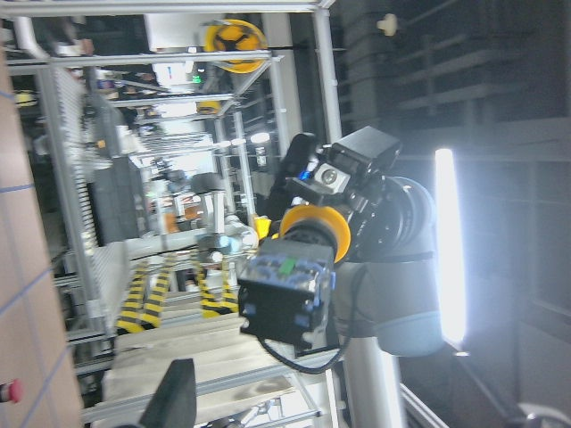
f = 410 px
- Please tell me the depth of the button near (288,283) as seen from the camera.
- 234 mm.
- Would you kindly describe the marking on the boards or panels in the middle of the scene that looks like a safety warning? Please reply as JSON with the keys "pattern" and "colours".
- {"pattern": "diagonal stripes", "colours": ["yellow", "black"]}
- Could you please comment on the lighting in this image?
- A bright, overexposed tube-shaped light glares on the right side, while parts of the background are quite dark.
- Distance of the spot at pixel (31,235) from the lens?
- 965 mm.
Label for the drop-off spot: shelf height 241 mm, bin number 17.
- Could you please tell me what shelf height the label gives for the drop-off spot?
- 241 mm
- What's the camera depth reading for the spot at pixel (310,300)?
- 235 mm.
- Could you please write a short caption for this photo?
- A robotic arm with an orange ring near its end stands in a cluttered workshop with metal frames.
